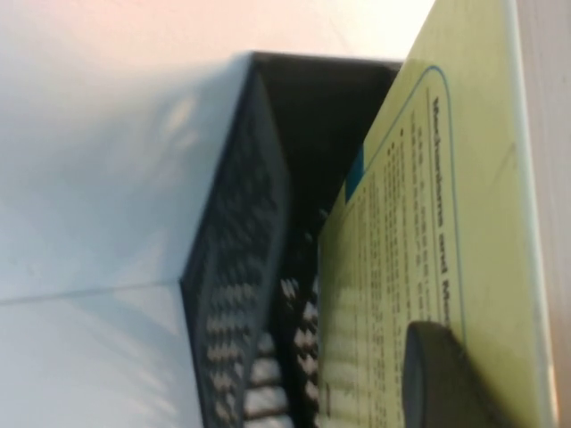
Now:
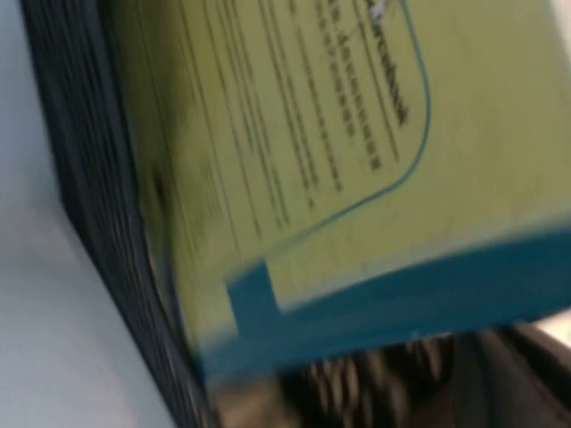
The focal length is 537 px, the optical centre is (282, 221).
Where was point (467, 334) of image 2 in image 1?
on the gripper
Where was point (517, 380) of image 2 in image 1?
on the gripper
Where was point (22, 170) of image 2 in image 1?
[118, 248]
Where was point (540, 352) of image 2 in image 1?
on the gripper
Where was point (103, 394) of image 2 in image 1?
out of view
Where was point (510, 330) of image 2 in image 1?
on the gripper
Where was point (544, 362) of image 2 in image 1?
on the gripper
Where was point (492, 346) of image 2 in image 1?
on the gripper
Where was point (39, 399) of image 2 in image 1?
out of view
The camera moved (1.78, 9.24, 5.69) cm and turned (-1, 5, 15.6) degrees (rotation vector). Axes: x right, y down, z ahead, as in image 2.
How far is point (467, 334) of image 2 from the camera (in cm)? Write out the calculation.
In image 1: it moves with the camera, so can't triangulate
Estimated depth ≈ 10.2 cm
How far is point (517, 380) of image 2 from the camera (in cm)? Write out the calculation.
In image 1: it moves with the camera, so can't triangulate
Estimated depth ≈ 8.5 cm
